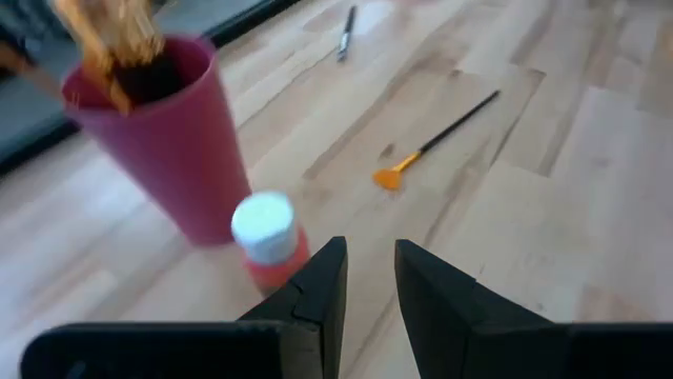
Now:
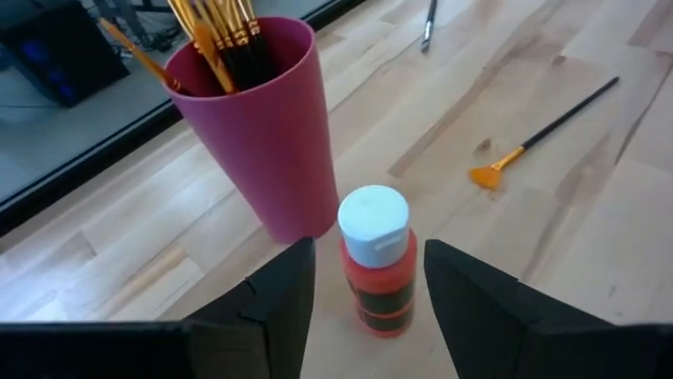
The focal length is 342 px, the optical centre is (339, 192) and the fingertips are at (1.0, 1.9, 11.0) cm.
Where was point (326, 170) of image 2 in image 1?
[239, 178]
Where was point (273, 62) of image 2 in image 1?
[174, 80]
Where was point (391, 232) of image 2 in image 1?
[277, 234]
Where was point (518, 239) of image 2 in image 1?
[412, 232]
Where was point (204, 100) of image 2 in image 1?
[102, 120]
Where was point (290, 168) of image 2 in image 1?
[199, 179]
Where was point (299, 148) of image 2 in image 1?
[205, 161]
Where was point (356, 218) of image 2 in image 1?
[248, 222]
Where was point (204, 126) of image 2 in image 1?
[107, 144]
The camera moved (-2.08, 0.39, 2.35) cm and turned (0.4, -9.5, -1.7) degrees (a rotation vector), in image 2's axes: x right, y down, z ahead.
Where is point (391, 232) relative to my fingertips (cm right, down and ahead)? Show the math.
Match in image 1: (277, 234)
Lens distortion: small
Corrected for the turn = (277, 234) rotated by (-0.4, 9.5, 1.7) degrees = (333, 235)
Disparity in x = 333 - 391 = -58 px
Pixels from centre = 333 - 339 = -6 px
Depth = (focal length × move right - pixels from centre × move ahead) / disparity = (342 × (-2.08) - (-6) × 2.35) / (-58) = (-711.36 - (-14.1)) / (-58) = -697.26 / (-58) = 12.0 cm
Right of the camera = (x - centre x) × depth / focal length = (391 - 339) × 12.0 / 342 = 1.8 cm
Down from the camera = (y - centre y) × depth / focal length = (232 - 192) × 12.0 / 342 = 1.4 cm
From the fingertips = (right, down, depth) - fingertips = (1.8, 1.4, 12.0) - (1.0, 1.9, 11.0) = (0.8, -0.5, 1.0) cm
Would the fingertips close on that exact spot? maybe
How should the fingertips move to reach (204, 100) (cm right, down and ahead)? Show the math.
Match in image 1: (102, 120)
Lens distortion: small, but the parallax is too slight for a reliable depth
Depth ≈ 14.3 cm
Right of the camera = (x - centre x) × depth / focal length = (204 - 339) × 14.3 / 342 = -5.6 cm
Down from the camera = (y - centre y) × depth / focal length = (100 - 192) × 14.3 / 342 = -3.8 cm
From the fingertips = (right, down, depth) - fingertips = (-5.6, -3.8, 14.3) - (1.0, 1.9, 11.0) = (-6.6, -5.7, 3.3) cm
Would the fingertips close on that exact spot? no
